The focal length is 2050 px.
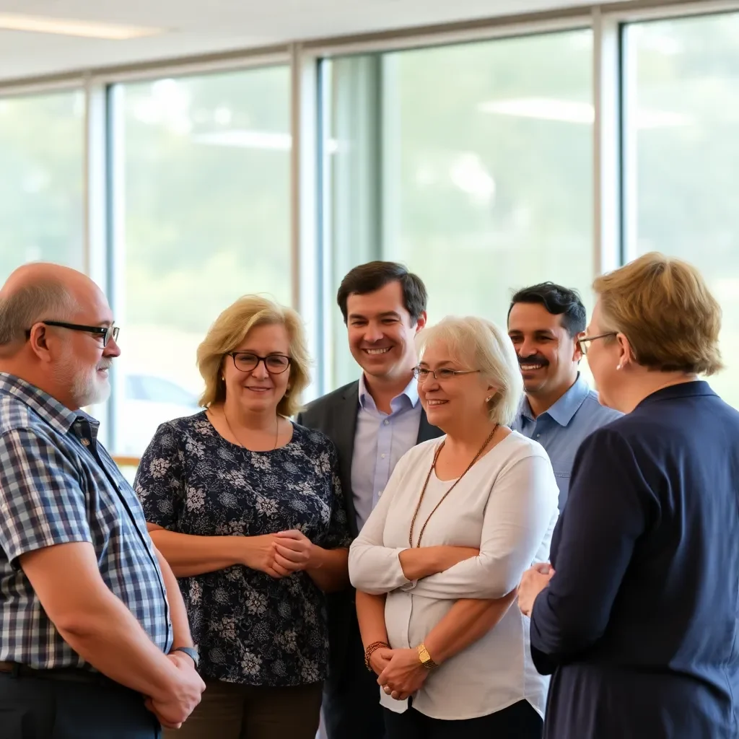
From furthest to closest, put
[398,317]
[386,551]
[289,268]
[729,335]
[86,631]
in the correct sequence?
[289,268] > [729,335] > [398,317] > [386,551] > [86,631]

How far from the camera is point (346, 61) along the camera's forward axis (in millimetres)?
10635

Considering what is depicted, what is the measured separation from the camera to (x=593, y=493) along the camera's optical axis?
12.1 ft

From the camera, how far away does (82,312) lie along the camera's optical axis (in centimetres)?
430

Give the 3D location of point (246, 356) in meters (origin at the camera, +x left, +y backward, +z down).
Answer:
(0.34, -5.73, -0.04)

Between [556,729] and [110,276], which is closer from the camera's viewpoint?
[556,729]

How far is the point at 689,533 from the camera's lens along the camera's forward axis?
373 cm

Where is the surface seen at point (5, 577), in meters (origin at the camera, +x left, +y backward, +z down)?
(0.69, -3.88, 0.39)

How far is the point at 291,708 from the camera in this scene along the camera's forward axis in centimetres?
546

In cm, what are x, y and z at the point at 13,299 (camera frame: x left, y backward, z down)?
(73, -418, -14)

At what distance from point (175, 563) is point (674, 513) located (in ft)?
6.19

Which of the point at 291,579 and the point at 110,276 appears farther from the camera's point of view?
the point at 110,276

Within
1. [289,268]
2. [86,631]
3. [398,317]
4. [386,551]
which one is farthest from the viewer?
[289,268]

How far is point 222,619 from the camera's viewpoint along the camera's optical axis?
17.5ft

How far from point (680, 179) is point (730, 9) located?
0.85 meters

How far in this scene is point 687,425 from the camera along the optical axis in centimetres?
378

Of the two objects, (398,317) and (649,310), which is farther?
(398,317)

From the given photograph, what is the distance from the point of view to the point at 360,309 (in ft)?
19.9

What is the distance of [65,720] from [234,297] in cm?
777

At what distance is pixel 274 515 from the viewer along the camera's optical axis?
17.9ft

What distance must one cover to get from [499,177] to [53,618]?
652 centimetres

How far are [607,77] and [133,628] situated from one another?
572 centimetres

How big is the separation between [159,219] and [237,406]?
6.42 m
